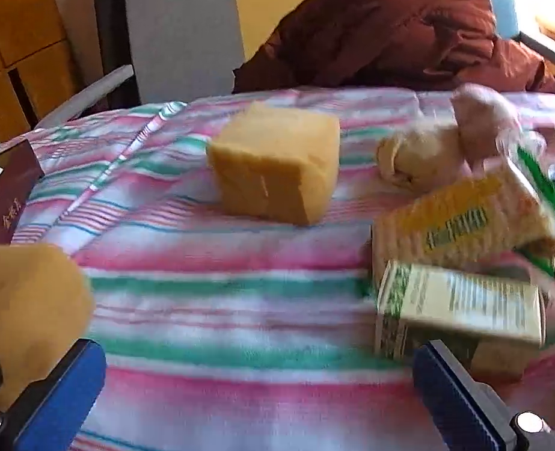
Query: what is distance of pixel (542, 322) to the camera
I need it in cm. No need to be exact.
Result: 12
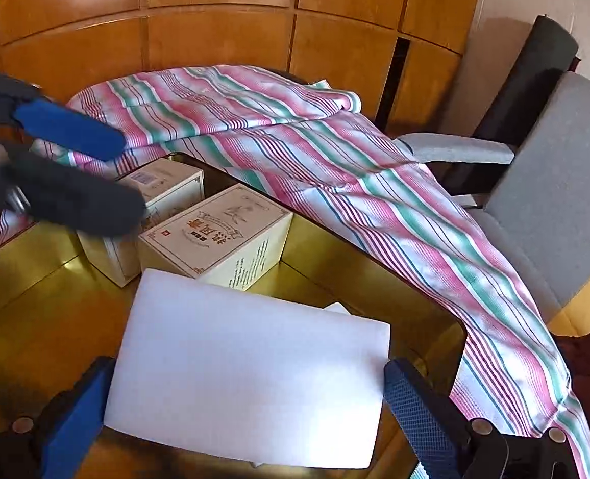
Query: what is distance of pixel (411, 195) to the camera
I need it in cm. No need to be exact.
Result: 36
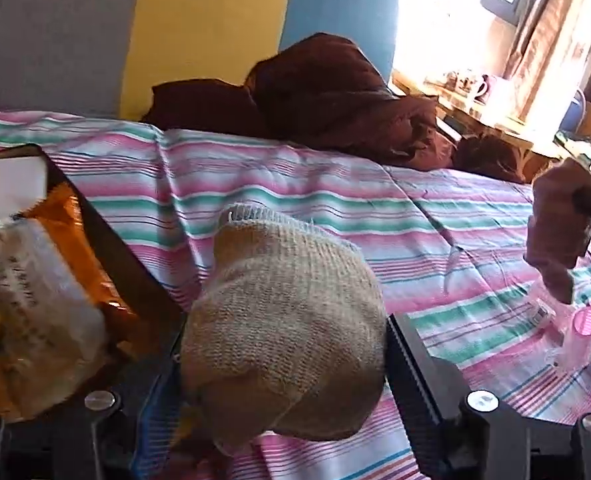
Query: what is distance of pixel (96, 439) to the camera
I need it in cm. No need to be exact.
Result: 6
